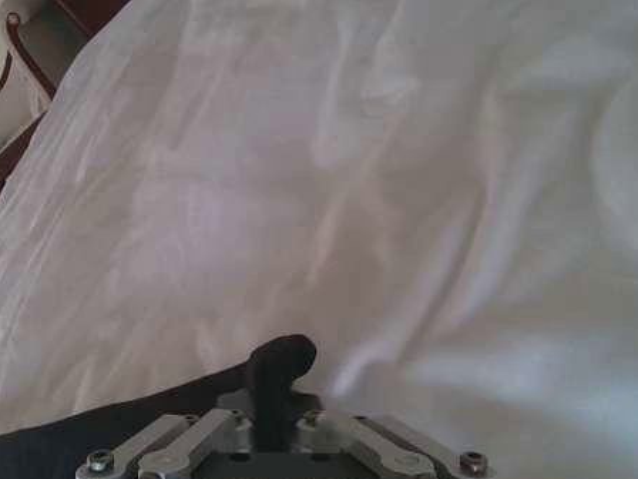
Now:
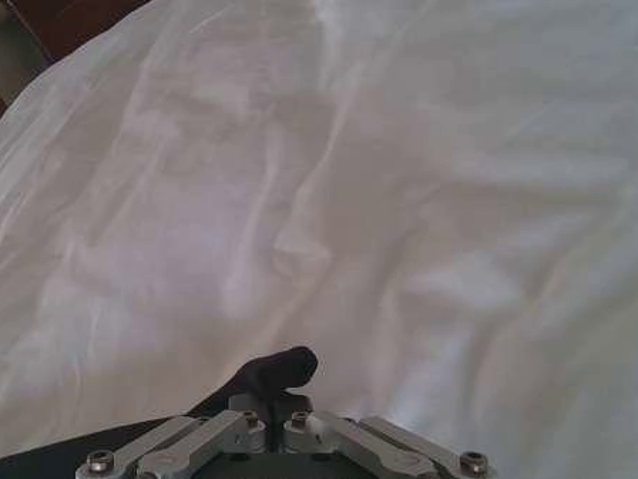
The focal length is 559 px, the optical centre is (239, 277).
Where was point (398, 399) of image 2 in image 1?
[515, 179]
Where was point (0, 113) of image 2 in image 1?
[52, 94]
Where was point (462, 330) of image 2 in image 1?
[574, 104]
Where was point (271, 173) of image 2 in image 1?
[345, 39]
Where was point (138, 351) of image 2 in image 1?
[239, 217]
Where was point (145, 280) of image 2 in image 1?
[234, 160]
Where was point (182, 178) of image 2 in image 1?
[254, 71]
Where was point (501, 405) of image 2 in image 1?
[629, 150]
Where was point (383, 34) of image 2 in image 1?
out of view
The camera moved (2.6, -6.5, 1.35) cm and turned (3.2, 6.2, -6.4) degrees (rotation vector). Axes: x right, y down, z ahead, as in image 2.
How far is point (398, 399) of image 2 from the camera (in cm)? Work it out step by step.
In image 1: (515, 179)
Lens distortion: small
Without the rotation = (515, 179) rotated by (-3.2, -6.2, 6.4) degrees = (449, 241)
Parallax in y = 241 − 399 = -158 px
Pixels from centre = 241 − 277 = -36 px
Depth = (focal length × move down − pixels from centre × move ahead) / parallax = (559 × (-6.5) − (-36) × 1.35) / (-158) = (-3633.5 − (-48.6)) / (-158) = -3584.9 / (-158) = 22.7 cm
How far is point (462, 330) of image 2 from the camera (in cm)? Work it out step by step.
In image 1: (574, 104)
Lens distortion: small
Without the rotation = (574, 104) rotated by (-3.2, -6.2, 6.4) degrees = (507, 179)
Parallax in y = 179 − 330 = -151 px
Pixels from centre = 179 − 277 = -98 px
Depth = (focal length × move down − pixels from centre × move ahead) / parallax = (559 × (-6.5) − (-98) × 1.35) / (-151) = (-3633.5 − (-132.3)) / (-151) = -3501.2 / (-151) = 23.2 cm
